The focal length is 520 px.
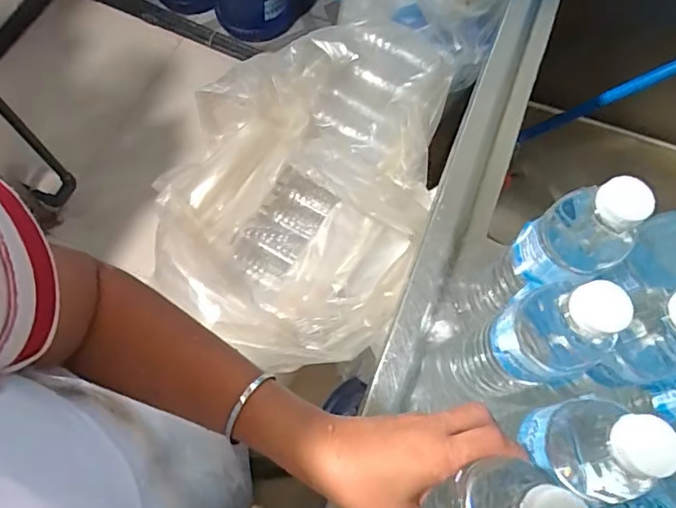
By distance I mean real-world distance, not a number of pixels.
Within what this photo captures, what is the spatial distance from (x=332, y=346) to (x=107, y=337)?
0.477 metres

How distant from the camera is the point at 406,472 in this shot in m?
0.328

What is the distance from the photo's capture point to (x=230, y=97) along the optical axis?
926mm

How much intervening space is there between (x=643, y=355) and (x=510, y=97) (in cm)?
35.0

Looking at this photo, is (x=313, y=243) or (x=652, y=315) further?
(x=313, y=243)

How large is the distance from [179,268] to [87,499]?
594 millimetres

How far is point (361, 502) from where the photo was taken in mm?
329

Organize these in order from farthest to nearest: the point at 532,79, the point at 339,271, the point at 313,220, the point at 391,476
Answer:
the point at 313,220, the point at 339,271, the point at 532,79, the point at 391,476

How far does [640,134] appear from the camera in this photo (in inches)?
41.30

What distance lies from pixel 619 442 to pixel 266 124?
2.580 ft

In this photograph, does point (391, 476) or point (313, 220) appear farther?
point (313, 220)

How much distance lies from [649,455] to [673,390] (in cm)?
11.0

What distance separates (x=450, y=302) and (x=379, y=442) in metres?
0.219

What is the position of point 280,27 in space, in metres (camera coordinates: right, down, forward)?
(-0.205, -0.799, 1.831)

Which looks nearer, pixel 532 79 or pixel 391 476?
pixel 391 476

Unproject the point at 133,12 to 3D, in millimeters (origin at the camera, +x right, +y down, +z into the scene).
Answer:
(-728, -861, 1812)

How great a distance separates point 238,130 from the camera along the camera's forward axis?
3.199ft

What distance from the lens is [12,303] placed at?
222mm

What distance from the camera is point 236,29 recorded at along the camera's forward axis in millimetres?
1764

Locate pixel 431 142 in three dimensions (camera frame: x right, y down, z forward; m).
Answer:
(0.158, -0.191, 0.906)

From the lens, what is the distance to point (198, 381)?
35.2 cm

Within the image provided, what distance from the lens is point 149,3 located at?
1808 millimetres

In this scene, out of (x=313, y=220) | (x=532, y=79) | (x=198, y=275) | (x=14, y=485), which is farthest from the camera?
(x=313, y=220)
